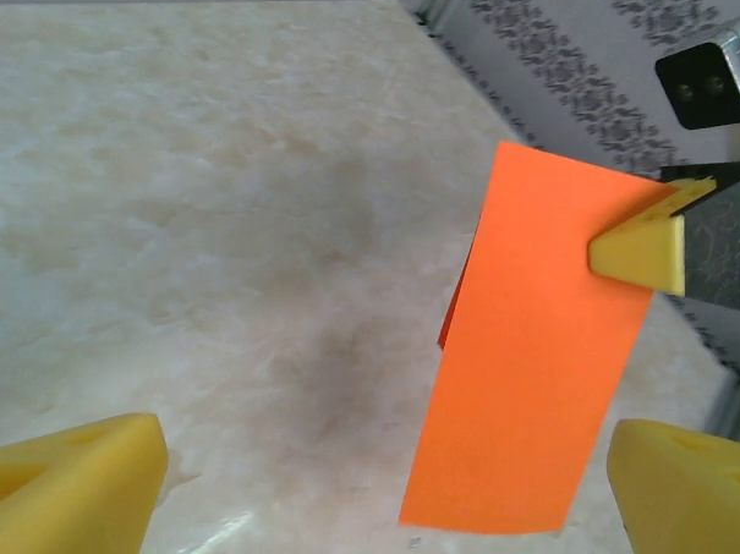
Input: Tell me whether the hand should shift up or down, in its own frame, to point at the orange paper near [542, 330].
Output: down
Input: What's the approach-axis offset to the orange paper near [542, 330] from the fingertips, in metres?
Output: 0.110 metres
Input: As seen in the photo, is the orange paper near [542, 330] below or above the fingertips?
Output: above
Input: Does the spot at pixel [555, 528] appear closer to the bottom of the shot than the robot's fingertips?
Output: yes
